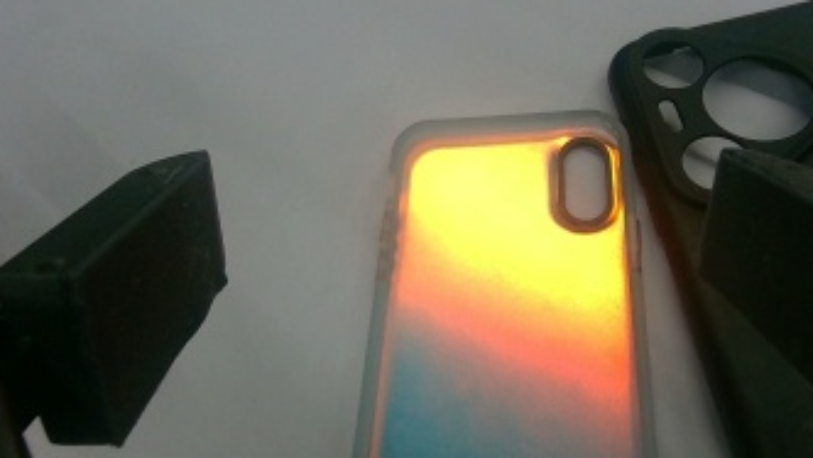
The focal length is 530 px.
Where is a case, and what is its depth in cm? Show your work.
Pixel: (505, 380)
Edge pixels: (378, 293), (637, 293)
Apparent size = 637 − 378 = 259 px
Physical size ≈ 7.5 cm
Depth = focal length × physical size / apparent size = 530 × 7.5 / 259 = 15.3 cm
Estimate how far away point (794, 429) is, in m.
0.116
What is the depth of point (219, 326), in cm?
17.1
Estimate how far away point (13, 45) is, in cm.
26.9
